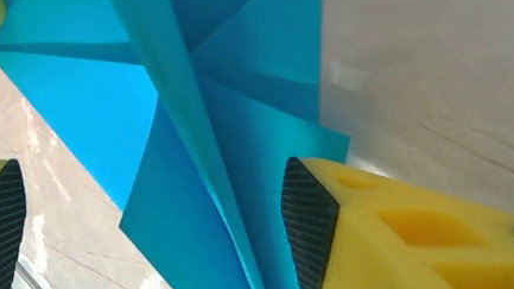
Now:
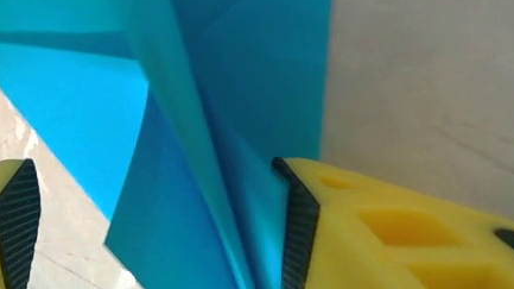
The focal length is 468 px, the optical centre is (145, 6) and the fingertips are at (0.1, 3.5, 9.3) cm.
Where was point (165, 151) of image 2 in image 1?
[174, 149]
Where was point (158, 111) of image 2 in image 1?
[166, 112]
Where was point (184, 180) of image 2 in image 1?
[192, 175]
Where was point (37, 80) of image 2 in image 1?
[56, 87]
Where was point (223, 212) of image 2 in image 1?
[228, 204]
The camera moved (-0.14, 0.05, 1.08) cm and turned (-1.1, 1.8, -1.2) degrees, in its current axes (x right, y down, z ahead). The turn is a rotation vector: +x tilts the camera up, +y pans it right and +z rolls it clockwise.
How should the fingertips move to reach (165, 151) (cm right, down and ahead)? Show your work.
Same point in image 1: (174, 149)
Lens distortion: small
With the camera's turn undone = (174, 149) rotated by (1.1, -1.8, 1.2) degrees = (156, 139)
Parallax in y = 139 − 151 = -12 px
Pixels from centre = 139 − 6 = 133 px
Depth = (focal length × move down − pixels from centre × move ahead) / parallax = (468 × 0.05 − 133 × 1.08) / (-12) = (23.4 − 143.64) / (-12) = -120.24 / (-12) = 10.0 cm
Right of the camera = (x − centre x) × depth / focal length = (165 − 145) × 10.0 / 468 = 0.4 cm
Down from the camera = (y − centre y) × depth / focal length = (151 − 6) × 10.0 / 468 = 3.1 cm
Offset = (right, down, depth) − fingertips = (0.4, 3.1, 10.0) − (0.1, 3.5, 9.3) = (0.3, -0.4, 0.7) cm
Is that point where the fingertips would close? maybe
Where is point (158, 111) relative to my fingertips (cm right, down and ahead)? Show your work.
Same point in image 1: (166, 112)
Lens distortion: small
With the camera's turn undone = (166, 112) rotated by (1.1, -1.8, 1.2) degrees = (149, 103)
Parallax in x = 149 − 158 = -9 px, too small to triangulate
Depth by eye ≈ 10.8 cm
Right of the camera = (x − centre x) × depth / focal length = (158 − 145) × 10.8 / 468 = 0.3 cm
Down from the camera = (y − centre y) × depth / focal length = (111 − 6) × 10.8 / 468 = 2.4 cm
Offset = (right, down, depth) − fingertips = (0.3, 2.4, 10.8) − (0.1, 3.5, 9.3) = (0.2, -1.1, 1.5) cm
Is that point where the fingertips would close? no
